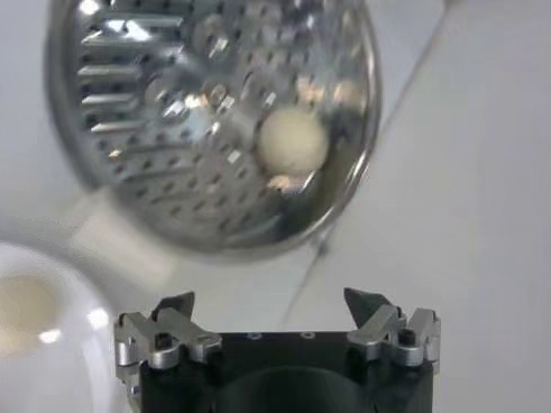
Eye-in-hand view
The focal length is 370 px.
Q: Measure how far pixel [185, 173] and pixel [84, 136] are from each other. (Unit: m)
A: Close to 0.092 meters.
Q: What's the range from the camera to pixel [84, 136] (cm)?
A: 29.2 centimeters, roughly.
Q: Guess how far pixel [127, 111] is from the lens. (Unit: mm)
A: About 313 millimeters.
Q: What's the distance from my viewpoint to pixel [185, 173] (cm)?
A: Somewhere near 34.6 centimeters.
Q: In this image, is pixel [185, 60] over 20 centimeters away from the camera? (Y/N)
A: Y
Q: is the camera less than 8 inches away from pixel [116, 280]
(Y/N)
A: N
